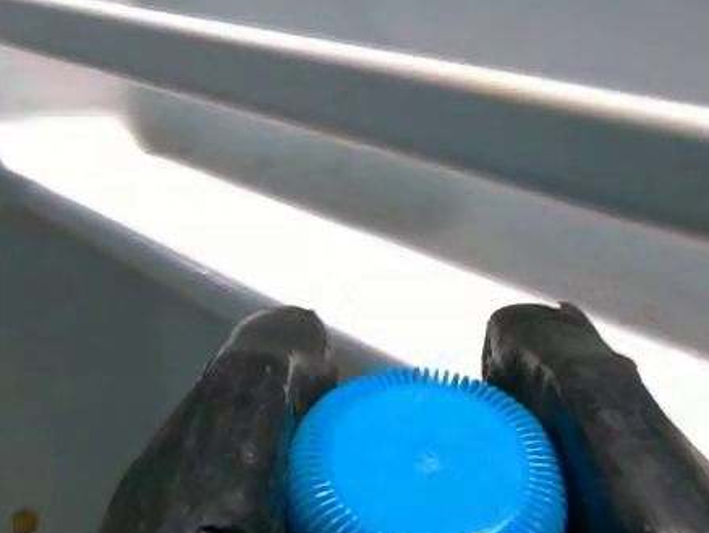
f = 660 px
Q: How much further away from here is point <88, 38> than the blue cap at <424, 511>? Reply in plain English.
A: Looks like 121 millimeters.
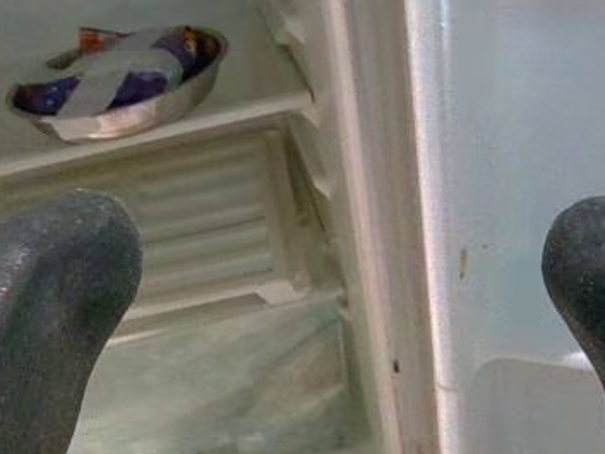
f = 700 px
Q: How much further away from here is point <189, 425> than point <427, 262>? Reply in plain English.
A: Looks like 389 millimeters.
